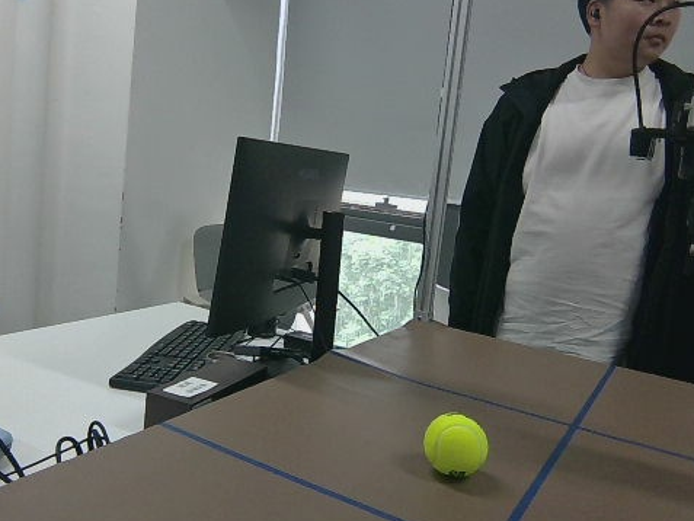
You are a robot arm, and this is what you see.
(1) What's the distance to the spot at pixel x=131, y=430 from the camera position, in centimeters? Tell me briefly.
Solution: Measured from the camera, the spot at pixel x=131, y=430 is 99.2 centimeters away.
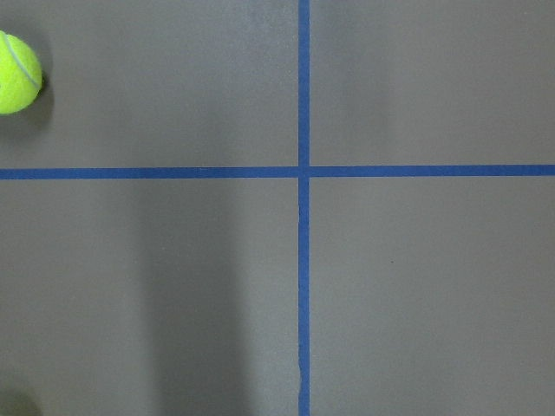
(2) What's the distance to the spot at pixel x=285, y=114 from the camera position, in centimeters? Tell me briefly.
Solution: Measured from the camera, the spot at pixel x=285, y=114 is 36.9 centimeters away.
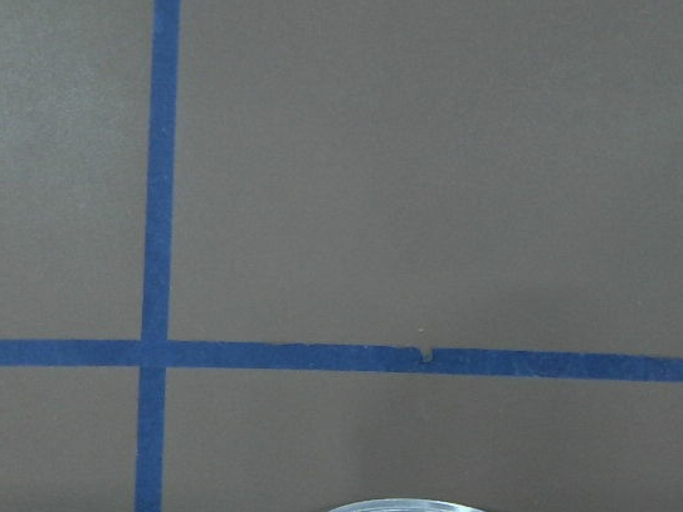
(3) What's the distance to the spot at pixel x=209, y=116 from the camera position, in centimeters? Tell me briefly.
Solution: Measured from the camera, the spot at pixel x=209, y=116 is 22.7 centimeters away.
